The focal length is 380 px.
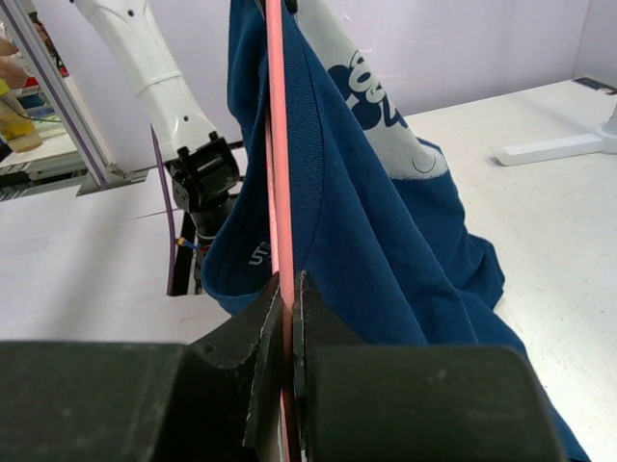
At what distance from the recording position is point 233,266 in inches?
8.81

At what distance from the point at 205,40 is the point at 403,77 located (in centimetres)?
40.2

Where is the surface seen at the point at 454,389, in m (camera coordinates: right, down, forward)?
(0.013, 0.014, 0.034)

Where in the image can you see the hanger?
(278,143)

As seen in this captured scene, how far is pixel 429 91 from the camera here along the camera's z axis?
0.82m

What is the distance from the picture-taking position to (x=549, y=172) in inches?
22.16

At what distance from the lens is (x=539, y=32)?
77.2cm

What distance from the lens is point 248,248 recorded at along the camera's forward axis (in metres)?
0.22

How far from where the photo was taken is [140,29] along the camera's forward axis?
1.356 ft

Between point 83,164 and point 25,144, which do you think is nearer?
point 83,164

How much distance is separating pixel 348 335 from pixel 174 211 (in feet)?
2.07

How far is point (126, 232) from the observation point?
0.63 metres

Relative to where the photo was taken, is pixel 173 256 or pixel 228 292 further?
pixel 173 256

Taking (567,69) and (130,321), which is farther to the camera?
(567,69)

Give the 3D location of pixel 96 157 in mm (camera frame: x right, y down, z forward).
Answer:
(-426, -160, 753)

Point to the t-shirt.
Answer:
[385,221]

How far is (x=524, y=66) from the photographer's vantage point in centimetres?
81.1

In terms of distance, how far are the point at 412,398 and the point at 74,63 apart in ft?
2.77

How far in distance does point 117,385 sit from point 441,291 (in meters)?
0.26
